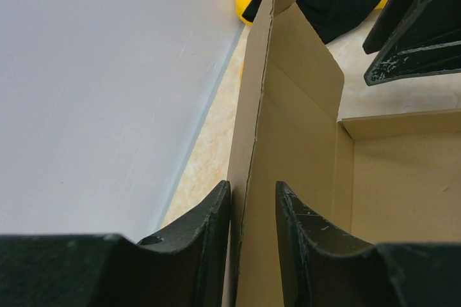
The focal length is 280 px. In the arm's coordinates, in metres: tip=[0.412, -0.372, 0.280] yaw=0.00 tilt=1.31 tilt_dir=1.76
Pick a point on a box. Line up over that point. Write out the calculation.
Box: at (406, 176)
Where the gripper would land: (252, 189)
Gap right in the picture ≈ 0.051 m
Gap up in the picture ≈ 0.062 m
Picture right, in the arm's axes = (cos(yaw), sin(yaw)) = (cos(0.00), sin(0.00)) = (1.000, 0.000)
Picture up, in the arm's axes = (-sin(yaw), cos(yaw)) = (0.000, 1.000)
Move = gap right × picture right + gap up × picture up = 0.051 × (1.000, 0.000) + 0.062 × (0.000, 1.000) = (0.051, 0.062) m
Goal = tip + move = (0.412, -0.372) + (0.051, 0.062) = (0.463, -0.310) m
Length of the move = √(0.051² + 0.062²) = 0.080 m
Lined up before moving (within 0.02 m)? 0.080 ≥ 0.02, so no
